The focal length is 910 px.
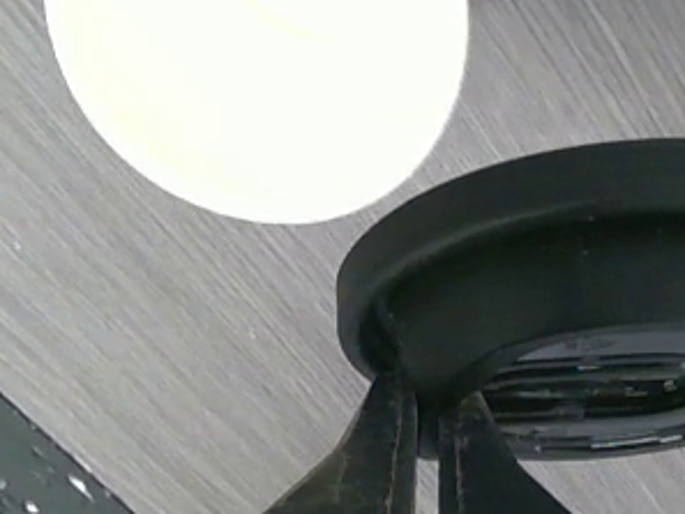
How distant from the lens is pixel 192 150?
0.212 metres

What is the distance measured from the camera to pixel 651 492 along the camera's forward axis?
15.26 inches

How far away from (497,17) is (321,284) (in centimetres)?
12.1

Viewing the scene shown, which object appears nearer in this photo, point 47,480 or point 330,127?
point 330,127

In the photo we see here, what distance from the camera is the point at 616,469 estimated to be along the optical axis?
382 mm

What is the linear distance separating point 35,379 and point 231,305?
9.4 centimetres

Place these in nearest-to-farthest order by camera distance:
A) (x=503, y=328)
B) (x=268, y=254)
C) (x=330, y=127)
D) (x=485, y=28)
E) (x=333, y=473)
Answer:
(x=333, y=473), (x=503, y=328), (x=330, y=127), (x=485, y=28), (x=268, y=254)

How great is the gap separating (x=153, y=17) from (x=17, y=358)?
8.62 inches

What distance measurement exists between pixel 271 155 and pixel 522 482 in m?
0.135

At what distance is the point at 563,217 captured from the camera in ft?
0.366

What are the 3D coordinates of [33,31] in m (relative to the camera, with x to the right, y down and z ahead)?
(-0.101, -0.075, 0.314)

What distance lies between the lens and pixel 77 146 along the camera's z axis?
13.13 inches

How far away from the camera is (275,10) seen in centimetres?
22.5

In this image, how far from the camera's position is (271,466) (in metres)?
0.401

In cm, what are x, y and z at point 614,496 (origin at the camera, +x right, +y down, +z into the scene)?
(12.2, 10.8, 39.1)

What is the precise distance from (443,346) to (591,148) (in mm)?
35

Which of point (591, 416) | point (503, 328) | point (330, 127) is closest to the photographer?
point (503, 328)

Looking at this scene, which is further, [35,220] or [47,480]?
[47,480]

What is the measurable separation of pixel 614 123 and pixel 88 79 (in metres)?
0.181

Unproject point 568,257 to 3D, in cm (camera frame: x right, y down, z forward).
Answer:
(2.9, 0.0, 11.5)

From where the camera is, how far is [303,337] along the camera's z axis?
36.5cm

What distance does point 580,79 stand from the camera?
0.301 meters

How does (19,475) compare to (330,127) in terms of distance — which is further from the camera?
(19,475)
